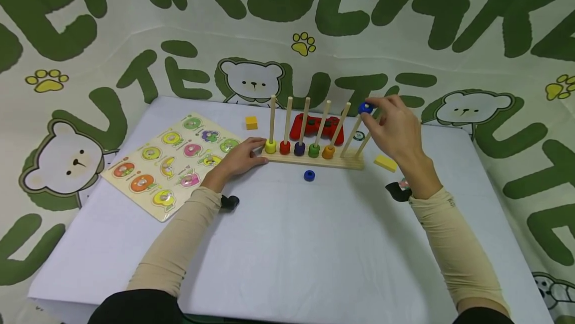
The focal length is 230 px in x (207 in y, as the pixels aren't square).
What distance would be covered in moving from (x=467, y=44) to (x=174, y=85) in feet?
2.474

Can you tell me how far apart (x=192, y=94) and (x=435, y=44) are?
0.657 meters

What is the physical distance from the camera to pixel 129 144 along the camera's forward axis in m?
0.617

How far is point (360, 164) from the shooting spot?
2.029 ft

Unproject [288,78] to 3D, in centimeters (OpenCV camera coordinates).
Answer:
(0.4, -25.7, 63.7)

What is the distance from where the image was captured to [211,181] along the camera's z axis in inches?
18.91

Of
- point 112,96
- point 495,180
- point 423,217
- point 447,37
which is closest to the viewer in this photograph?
point 423,217

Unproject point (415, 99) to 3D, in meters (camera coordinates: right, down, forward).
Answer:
(0.368, -0.199, 0.661)

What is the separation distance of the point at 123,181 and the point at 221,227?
0.890 feet

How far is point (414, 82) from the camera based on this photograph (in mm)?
609

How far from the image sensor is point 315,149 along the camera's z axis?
1.946ft

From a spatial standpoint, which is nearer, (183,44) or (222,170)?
(222,170)

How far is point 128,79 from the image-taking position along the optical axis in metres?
0.566

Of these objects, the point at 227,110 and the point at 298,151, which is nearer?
the point at 298,151

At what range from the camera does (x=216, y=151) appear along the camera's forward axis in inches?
24.40

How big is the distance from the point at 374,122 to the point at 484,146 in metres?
0.516

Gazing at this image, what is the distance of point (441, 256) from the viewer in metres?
0.371

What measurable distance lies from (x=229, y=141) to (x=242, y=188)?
16.4cm

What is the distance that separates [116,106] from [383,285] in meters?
0.778

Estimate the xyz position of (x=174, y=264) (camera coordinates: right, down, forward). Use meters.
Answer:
(-0.176, 0.177, 0.361)

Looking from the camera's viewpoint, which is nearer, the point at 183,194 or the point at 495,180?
the point at 183,194

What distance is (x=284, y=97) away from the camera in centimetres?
70.6

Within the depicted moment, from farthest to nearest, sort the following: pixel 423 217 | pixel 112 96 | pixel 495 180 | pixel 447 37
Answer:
1. pixel 495 180
2. pixel 112 96
3. pixel 447 37
4. pixel 423 217
